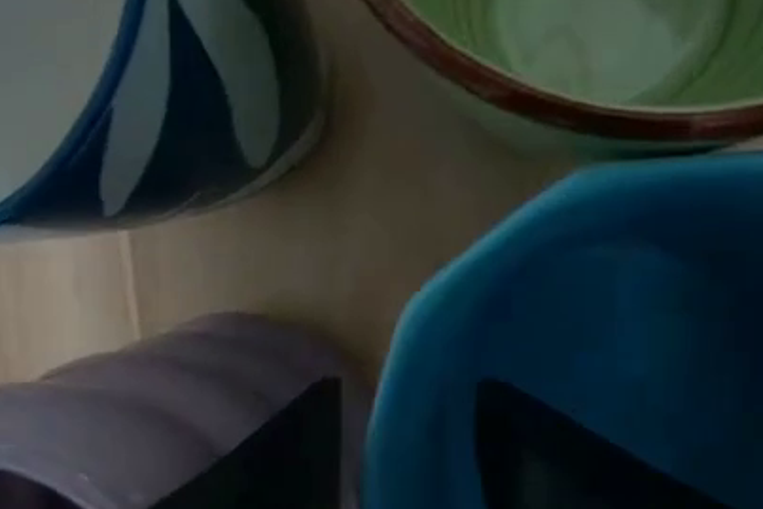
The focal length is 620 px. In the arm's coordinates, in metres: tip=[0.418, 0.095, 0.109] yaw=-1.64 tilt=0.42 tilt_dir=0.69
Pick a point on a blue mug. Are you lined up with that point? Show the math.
Blue mug: at (663, 337)
Spot straight below the gripper: (420, 411)
Offset right in the picture ≈ 0.049 m
Offset up in the picture ≈ 0.008 m
Picture right, in the arm's axes = (cos(yaw), sin(yaw)) = (cos(-1.64), sin(-1.64)) = (-0.069, -0.998)
Picture up, in the arm's axes = (-sin(yaw), cos(yaw)) = (0.998, -0.069)
Move = offset right · picture right + offset up · picture up = 0.049 · (-0.069, -0.998) + 0.008 · (0.998, -0.069) = (0.005, -0.049) m
New position = tip + move = (0.418, 0.095) + (0.005, -0.049) = (0.423, 0.046) m
Distance to move = √(0.005² + (-0.049)²) = 0.049 m
Lined up (within 0.02 m)? 0.049 ≥ 0.02, so no
